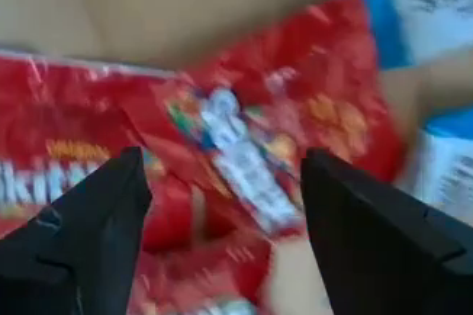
How much does the wrist need to advance for the fingertips to be even with the red candy packet near x=282, y=96? I need it in centimeters. A rough figure will do. Digits only.
3
Align with the red candy packet near x=282, y=96: left or right?
right
